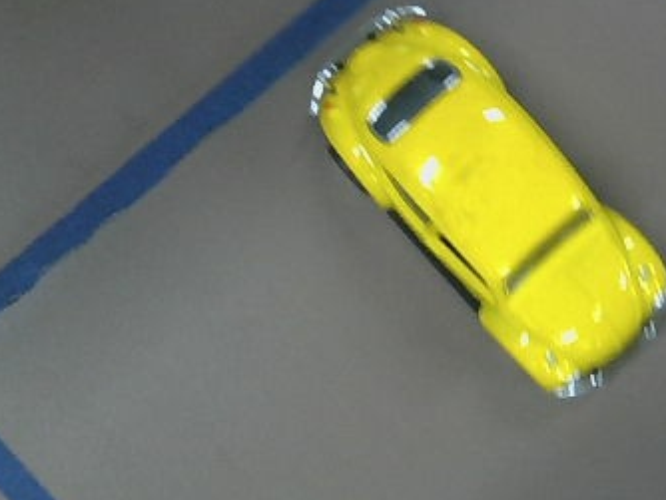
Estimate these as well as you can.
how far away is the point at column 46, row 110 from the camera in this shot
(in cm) 26 centimeters.
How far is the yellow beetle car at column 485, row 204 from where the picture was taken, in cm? 23 centimeters.
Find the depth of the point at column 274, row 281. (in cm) 26 centimeters.
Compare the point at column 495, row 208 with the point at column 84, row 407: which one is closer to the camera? The point at column 495, row 208.
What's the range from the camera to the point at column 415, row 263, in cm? 26 centimeters.
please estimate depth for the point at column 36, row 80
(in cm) 26 centimeters.
